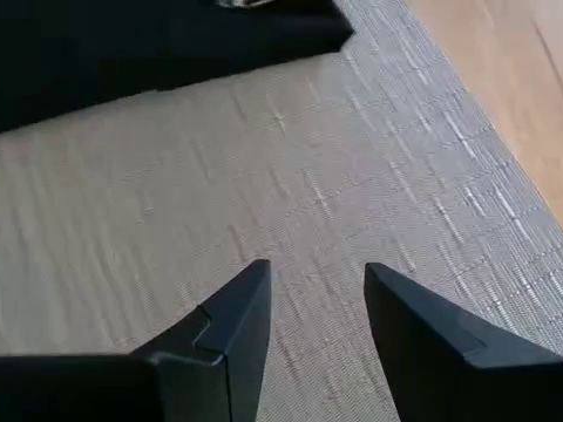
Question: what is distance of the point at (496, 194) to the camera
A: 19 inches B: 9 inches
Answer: B: 9 inches

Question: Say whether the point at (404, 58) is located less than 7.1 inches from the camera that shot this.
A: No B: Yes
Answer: A: No

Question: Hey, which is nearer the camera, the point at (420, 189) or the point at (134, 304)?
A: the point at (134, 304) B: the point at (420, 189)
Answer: A: the point at (134, 304)

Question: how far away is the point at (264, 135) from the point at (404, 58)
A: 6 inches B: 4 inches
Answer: B: 4 inches

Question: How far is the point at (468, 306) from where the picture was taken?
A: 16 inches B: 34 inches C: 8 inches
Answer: C: 8 inches

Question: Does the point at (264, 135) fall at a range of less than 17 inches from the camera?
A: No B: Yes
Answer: B: Yes

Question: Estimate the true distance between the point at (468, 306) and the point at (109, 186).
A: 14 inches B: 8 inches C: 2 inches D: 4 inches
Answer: B: 8 inches

